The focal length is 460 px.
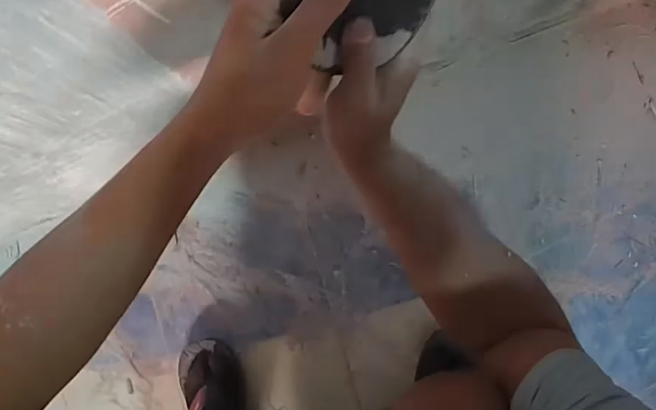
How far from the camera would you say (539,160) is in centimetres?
60.5

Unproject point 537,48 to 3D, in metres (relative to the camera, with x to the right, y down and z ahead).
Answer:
(0.329, -0.222, 0.616)

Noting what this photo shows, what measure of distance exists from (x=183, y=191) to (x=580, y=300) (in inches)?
22.60

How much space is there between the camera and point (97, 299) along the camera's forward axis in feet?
0.783

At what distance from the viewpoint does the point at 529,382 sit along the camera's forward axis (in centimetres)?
26.8

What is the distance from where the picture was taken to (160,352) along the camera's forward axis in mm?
707

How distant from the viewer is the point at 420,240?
365 mm

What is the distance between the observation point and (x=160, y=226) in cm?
25.8

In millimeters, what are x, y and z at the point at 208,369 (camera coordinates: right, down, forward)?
(-174, 261, 659)

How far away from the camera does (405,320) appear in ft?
2.150

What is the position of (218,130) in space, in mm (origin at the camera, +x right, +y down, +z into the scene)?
(-62, -42, 249)

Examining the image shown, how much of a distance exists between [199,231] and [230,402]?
0.282 m

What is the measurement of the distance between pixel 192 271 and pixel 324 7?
0.565 meters

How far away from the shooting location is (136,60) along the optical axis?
1.300ft

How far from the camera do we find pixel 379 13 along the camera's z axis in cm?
27.1

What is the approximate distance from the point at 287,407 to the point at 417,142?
1.458 feet
